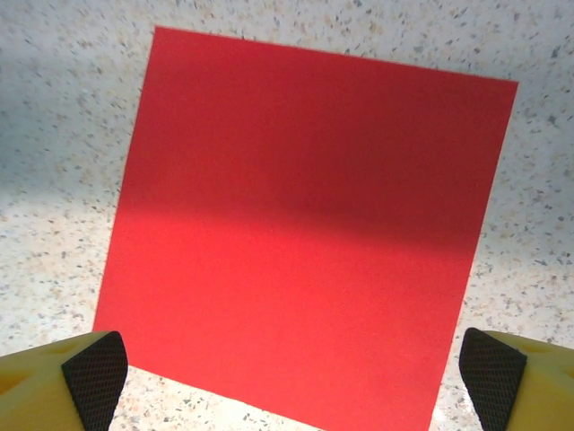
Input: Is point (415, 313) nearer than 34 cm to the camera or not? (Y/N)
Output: Y
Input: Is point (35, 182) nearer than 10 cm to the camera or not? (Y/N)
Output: N
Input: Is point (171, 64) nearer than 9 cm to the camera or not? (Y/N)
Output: N
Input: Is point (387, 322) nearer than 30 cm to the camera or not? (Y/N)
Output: Y
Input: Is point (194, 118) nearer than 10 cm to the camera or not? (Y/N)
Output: N
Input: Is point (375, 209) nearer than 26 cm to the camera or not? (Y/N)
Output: Y
